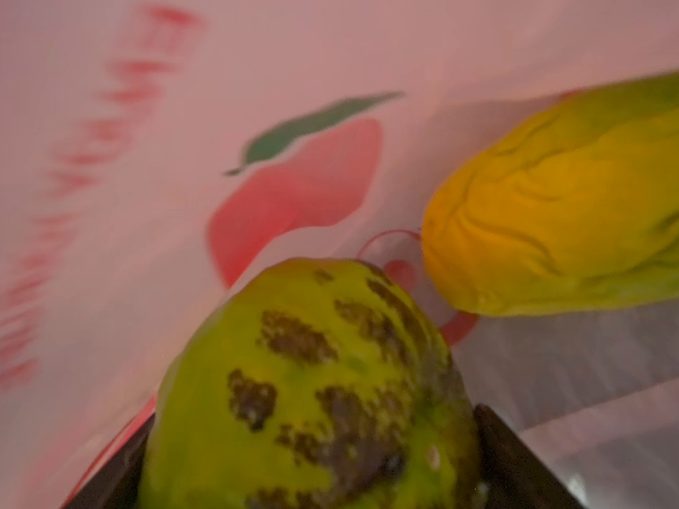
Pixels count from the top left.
### Are the camera and the mottled green fruit located at (308,344) less than 7 inches apart?
Yes.

### I'd like to know the distance between the surface at (407,465) and the mottled green fruit located at (308,344). (Unit: inches) Answer in a sentence.
I'd say 1.0 inches.

### How far is the elongated yellow-green fruit located at (632,221) from the surface at (331,370)? (Unit: inches) Tell me briefly.
Around 2.5 inches.

### Guess how far the surface at (331,370) is from the lens. (Unit: inches) Tell me briefly.
Around 2.7 inches.

### Say which is nearer to the lens: the surface at (616,364) or the surface at (407,465). Tell me briefly.
The surface at (407,465), I think.

### What depth does the camera see the surface at (607,185) at? (Unit: inches) Tell me briefly.
2.9 inches, roughly.

